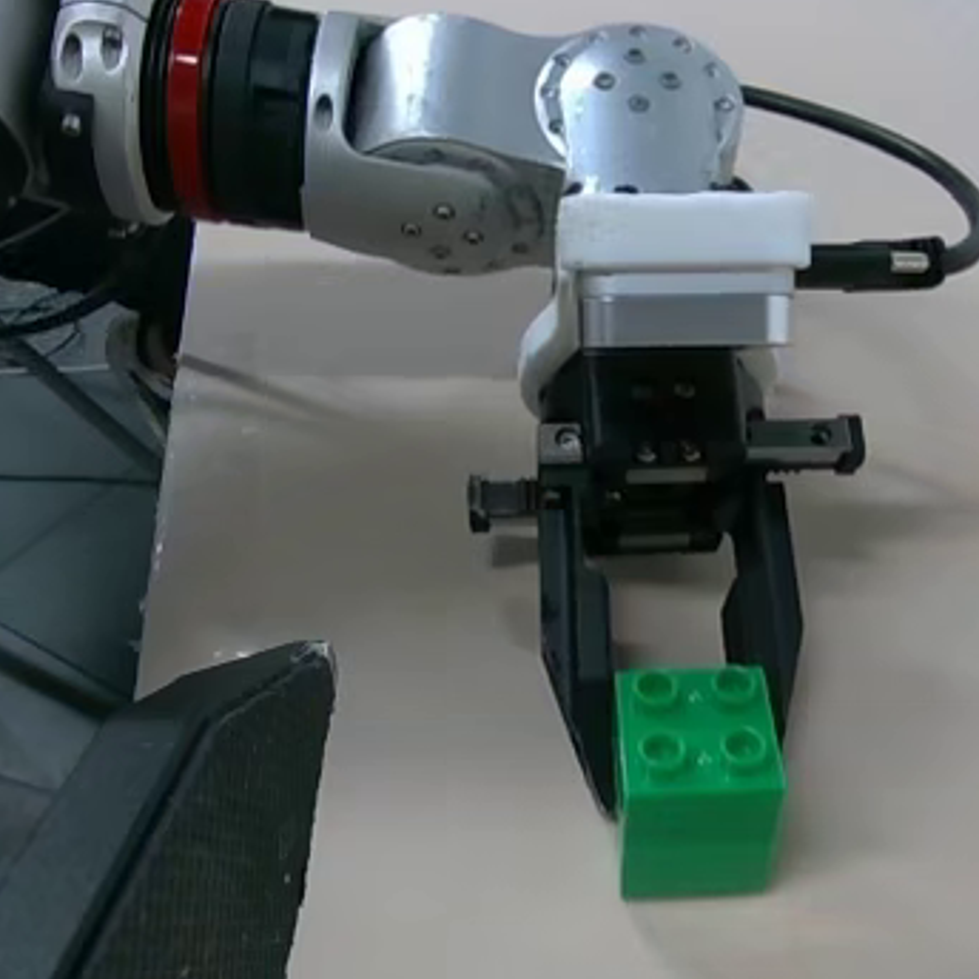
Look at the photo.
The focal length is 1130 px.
Operator: How wide is the green cube @ (701, 775), for grasping purposes? [inches] Digits only.
Robot: 1.2
Operator: How much does the green cube @ (701, 775) measure along its longest side? [inches] Digits only.
Robot: 1.8
Operator: What's the depth of the green cube @ (701, 775) in this frame? [inches] Digits only.
Robot: 8.4
